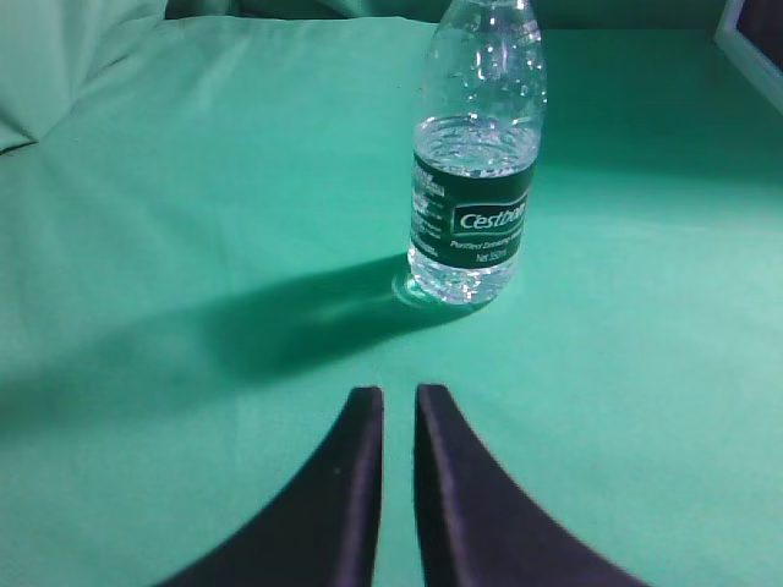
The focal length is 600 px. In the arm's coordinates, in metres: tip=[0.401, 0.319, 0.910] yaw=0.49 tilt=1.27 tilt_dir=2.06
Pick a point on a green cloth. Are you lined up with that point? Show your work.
Green cloth: pixel (204, 225)
Going straight down, the gripper lands: below the picture
Error right in the picture ≈ -0.123 m
Error up in the picture ≈ 0.247 m
Picture right, in the arm's axes = (cos(yaw), sin(yaw)) = (cos(0.49), sin(0.49)) = (0.882, 0.471)
Picture up, in the arm's axes = (-sin(yaw), cos(yaw)) = (-0.471, 0.882)
Move = error right * picture right + error up * picture up = -0.123 * (0.882, 0.471) + 0.247 * (-0.471, 0.882) = (-0.225, 0.160) m
Target = tip + move = (0.401, 0.319) + (-0.225, 0.160) = (0.176, 0.479) m
Length of the move = sqrt((-0.225)^2 + 0.160^2) = 0.276 m
Lined up (within 0.02 m)? 0.276 >= 0.02, so no
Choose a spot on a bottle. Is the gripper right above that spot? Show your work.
Bottle: pixel (482, 100)
Going straight down, the gripper lands: below the picture
Error right in the picture ≈ 0.034 m
Error up in the picture ≈ 0.169 m
Picture right, in the arm's axes = (cos(yaw), sin(yaw)) = (cos(0.49), sin(0.49)) = (0.882, 0.471)
Picture up, in the arm's axes = (-sin(yaw), cos(yaw)) = (-0.471, 0.882)
Move = error right * picture right + error up * picture up = 0.034 * (0.882, 0.471) + 0.169 * (-0.471, 0.882) = (-0.050, 0.165) m
Target = tip + move = (0.401, 0.319) + (-0.050, 0.165) = (0.351, 0.484) m
Length of the move = sqrt((-0.050)^2 + 0.165^2) = 0.172 m
Lined up (within 0.02 m)? 0.172 >= 0.02, so no
